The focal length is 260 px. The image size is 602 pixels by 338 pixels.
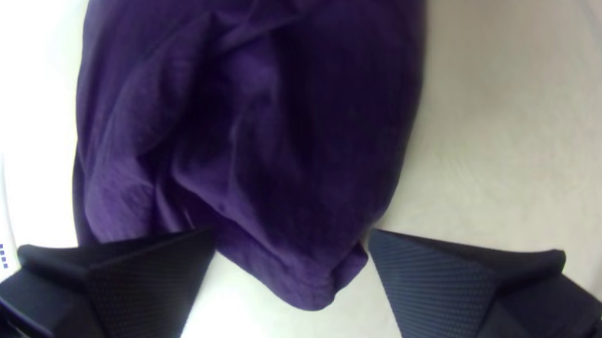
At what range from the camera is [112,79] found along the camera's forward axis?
0.162 meters

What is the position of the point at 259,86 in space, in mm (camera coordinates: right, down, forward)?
(-23, -46, 142)

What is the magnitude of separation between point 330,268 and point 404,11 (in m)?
0.172

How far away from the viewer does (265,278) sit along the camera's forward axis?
0.138m

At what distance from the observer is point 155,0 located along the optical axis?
0.164m

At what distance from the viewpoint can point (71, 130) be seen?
21.5 cm

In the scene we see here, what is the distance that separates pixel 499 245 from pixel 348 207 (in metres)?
0.126

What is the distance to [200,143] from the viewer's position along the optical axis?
0.142 m

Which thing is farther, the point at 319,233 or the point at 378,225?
the point at 378,225

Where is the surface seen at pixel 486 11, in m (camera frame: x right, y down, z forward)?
(0.167, -0.139, 0.159)

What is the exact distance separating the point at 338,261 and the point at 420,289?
0.061 m

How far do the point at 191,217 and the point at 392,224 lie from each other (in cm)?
12.3

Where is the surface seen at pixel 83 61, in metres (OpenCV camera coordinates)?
(-0.210, -0.106, 0.176)

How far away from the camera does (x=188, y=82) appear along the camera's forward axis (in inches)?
5.31

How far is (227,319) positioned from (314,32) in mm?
209

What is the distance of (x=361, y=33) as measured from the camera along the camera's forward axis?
0.149 m

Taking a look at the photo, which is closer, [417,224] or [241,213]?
[241,213]

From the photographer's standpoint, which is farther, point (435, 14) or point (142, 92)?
point (435, 14)

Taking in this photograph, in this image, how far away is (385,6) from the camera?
0.149m

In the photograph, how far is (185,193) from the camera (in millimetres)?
141

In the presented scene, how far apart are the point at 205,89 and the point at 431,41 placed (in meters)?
0.165
